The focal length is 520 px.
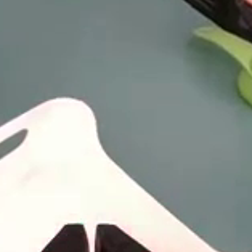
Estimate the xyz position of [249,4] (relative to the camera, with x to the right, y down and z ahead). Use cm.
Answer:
(15.5, -15.5, 71.6)

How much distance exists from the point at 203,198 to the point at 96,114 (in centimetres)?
12.2

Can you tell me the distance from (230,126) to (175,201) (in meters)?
0.132

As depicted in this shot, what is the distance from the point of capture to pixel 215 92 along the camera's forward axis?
58.0cm

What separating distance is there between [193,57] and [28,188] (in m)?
0.286

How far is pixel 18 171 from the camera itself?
38.9 cm

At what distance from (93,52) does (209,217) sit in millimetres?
214

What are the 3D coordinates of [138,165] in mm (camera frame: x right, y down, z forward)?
(10, 36, 465)

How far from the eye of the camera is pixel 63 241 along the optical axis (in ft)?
0.310

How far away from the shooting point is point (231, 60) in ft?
2.079

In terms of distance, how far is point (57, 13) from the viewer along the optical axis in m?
0.584

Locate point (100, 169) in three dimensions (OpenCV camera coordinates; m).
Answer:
(-0.020, 0.033, 0.392)

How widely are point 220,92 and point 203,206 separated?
6.57 inches

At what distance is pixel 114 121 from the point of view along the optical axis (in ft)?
1.625

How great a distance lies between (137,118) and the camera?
20.06 inches

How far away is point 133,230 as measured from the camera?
39.3 centimetres

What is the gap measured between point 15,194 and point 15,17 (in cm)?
23.4

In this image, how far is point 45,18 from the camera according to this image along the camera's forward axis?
1.870ft
